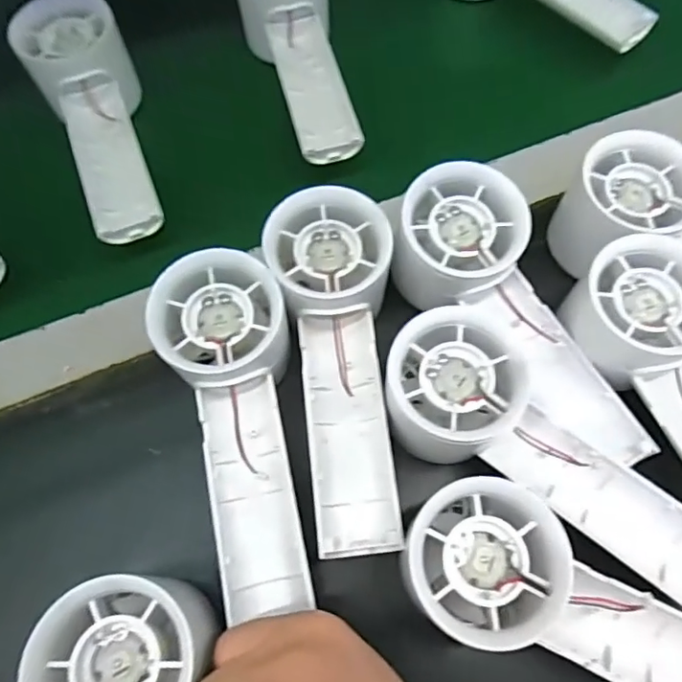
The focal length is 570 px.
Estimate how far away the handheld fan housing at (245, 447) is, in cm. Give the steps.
Opposite edges: (198, 250), (289, 613)
Physical span ~ 15.6 cm
Span in pixels = sqrt((289 - 198)**2 + (613 - 250)**2) = 374 px
Depth = focal length * physical span / span in pixels = 570 * 15.6 / 374 = 23.8 cm
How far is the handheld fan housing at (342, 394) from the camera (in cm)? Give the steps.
Opposite edges: (326, 184), (340, 559)
Physical span ~ 16.3 cm
Span in pixels = sqrt((340 - 326)**2 + (559 - 184)**2) = 375 px
Depth = focal length * physical span / span in pixels = 570 * 16.3 / 375 = 24.8 cm
